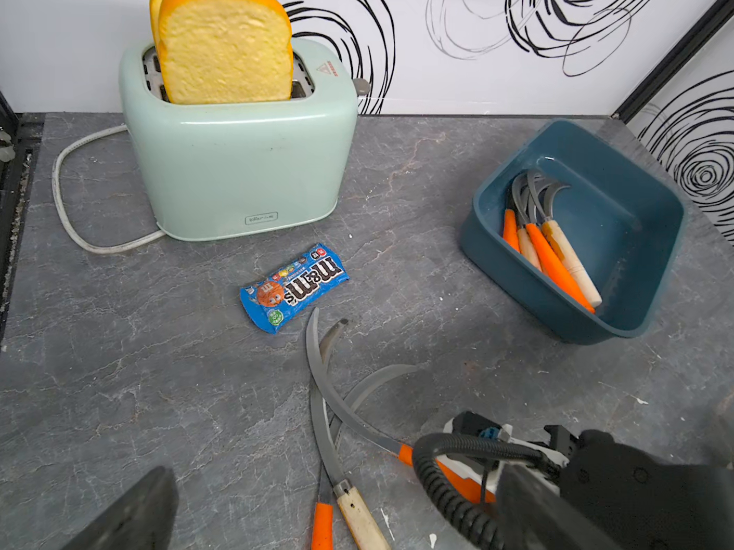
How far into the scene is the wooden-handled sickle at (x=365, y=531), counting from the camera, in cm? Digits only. 29.5
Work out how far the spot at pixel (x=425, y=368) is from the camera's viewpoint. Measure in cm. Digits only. 40.9
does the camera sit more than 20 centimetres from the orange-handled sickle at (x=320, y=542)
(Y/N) Y
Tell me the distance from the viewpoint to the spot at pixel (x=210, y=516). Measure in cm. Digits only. 28.4
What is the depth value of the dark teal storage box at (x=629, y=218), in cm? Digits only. 64.4
